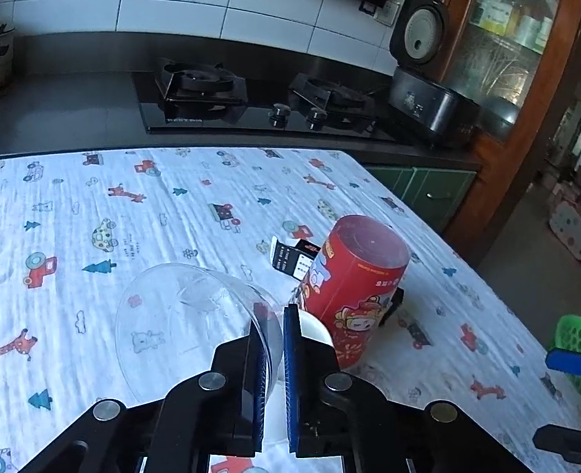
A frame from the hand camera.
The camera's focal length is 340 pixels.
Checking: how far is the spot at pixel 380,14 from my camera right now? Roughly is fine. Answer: 108 centimetres.
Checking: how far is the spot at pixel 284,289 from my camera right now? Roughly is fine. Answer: 33 centimetres.
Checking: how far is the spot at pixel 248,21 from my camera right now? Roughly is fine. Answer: 92 centimetres.
